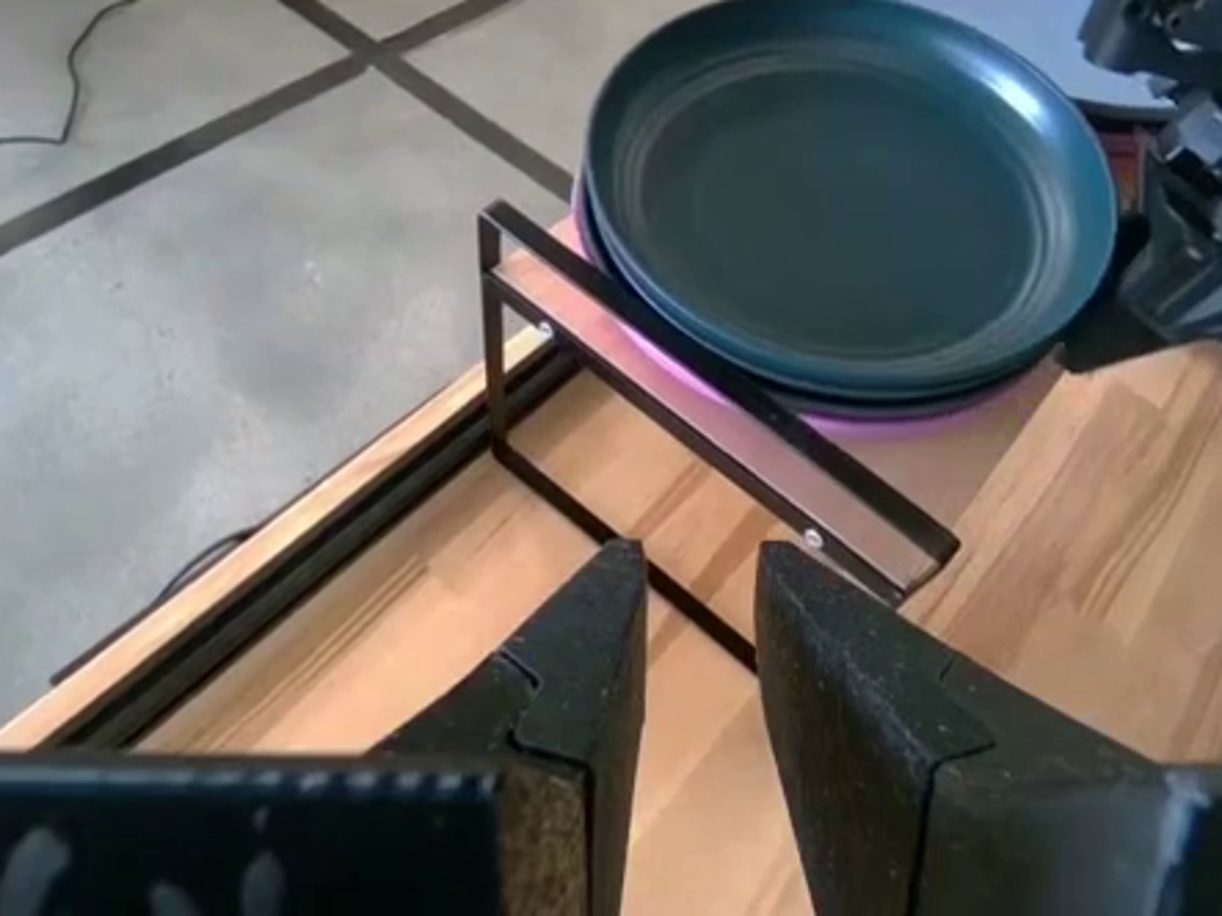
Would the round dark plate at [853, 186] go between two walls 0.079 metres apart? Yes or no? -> No.
